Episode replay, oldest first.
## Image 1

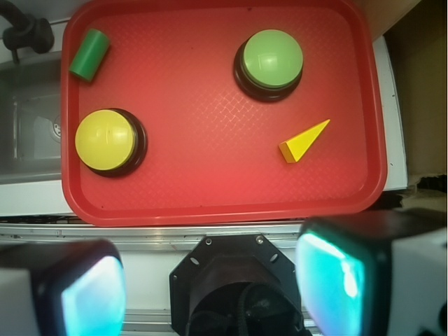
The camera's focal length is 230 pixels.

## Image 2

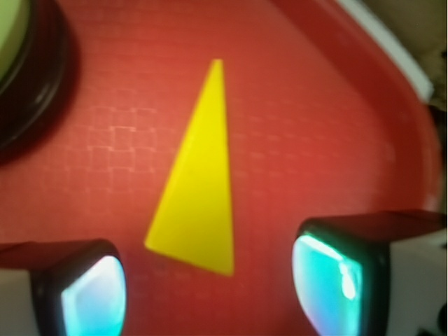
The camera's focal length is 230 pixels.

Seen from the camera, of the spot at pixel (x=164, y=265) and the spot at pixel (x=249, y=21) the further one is the spot at pixel (x=249, y=21).
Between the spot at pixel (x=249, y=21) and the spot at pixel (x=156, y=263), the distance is 5 inches.
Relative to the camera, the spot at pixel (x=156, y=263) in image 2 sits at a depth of 4 inches.
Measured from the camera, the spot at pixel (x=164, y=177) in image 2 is 4 inches away.
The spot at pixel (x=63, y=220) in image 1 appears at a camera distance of 12 inches.
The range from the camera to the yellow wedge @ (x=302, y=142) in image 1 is 11 inches.
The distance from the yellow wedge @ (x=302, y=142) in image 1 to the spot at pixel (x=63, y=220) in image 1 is 13 inches.
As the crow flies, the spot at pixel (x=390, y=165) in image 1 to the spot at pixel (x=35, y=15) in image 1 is 21 inches.
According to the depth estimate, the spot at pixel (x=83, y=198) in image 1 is 11 inches from the camera.
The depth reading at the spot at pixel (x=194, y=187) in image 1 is 12 inches.
